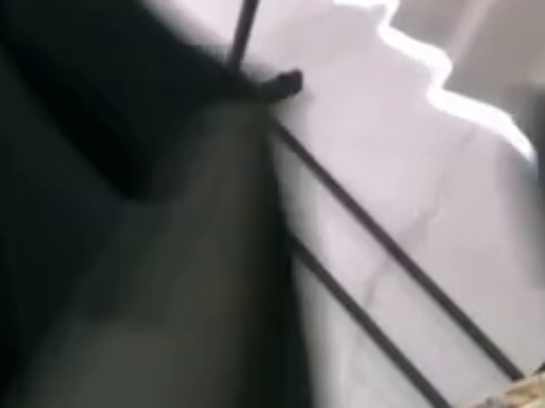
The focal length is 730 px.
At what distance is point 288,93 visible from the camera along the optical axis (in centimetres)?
142.6

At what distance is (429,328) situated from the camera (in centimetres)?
123.5

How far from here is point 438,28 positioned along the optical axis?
1.446m

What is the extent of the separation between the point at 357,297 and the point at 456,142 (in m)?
0.427

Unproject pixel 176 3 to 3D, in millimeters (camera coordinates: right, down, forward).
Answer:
(-204, -427, 1518)

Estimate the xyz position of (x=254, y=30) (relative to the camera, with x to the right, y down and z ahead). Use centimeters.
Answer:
(-3.8, -37.1, 151.9)

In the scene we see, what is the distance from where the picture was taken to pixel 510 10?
1.273 m

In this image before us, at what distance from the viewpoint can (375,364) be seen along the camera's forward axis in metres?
1.180

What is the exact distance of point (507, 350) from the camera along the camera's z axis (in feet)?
4.059

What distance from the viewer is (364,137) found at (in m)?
1.426

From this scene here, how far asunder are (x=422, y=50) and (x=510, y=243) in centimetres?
45.5

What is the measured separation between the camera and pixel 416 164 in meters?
1.414

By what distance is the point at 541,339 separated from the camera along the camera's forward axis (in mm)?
1259

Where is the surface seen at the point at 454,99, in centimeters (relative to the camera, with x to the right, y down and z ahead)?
(38.1, -22.0, 148.5)
